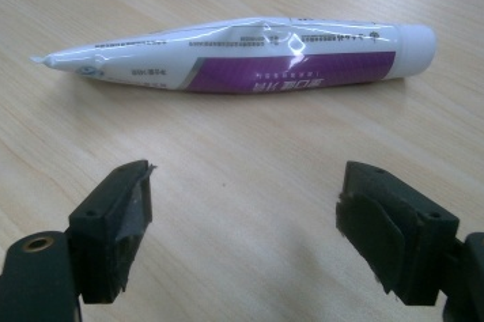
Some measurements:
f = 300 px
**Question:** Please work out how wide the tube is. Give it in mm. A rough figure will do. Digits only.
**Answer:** 34

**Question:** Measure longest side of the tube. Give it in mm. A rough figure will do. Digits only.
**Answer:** 184

